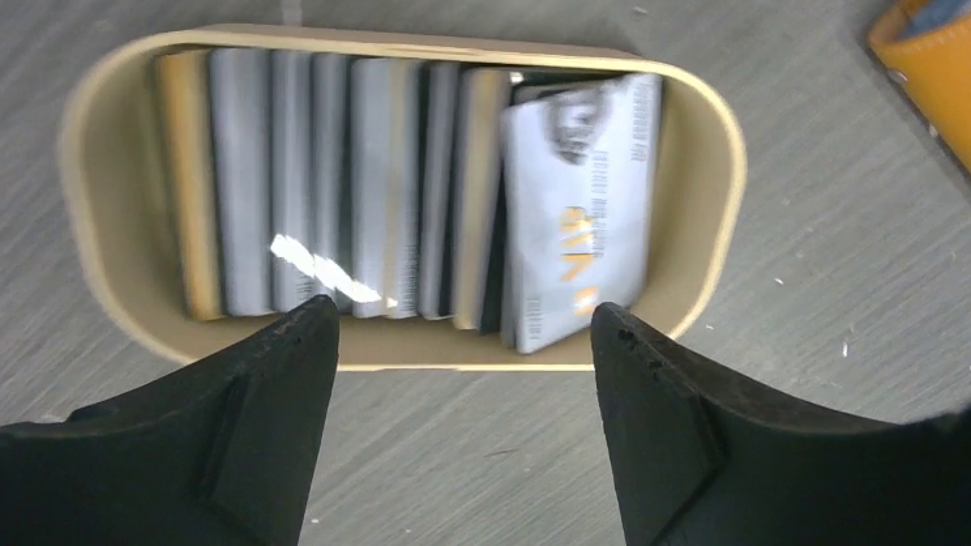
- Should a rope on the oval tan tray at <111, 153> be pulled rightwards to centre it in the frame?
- yes
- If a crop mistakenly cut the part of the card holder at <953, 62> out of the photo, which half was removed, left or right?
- right
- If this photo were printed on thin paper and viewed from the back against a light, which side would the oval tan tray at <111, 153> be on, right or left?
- right
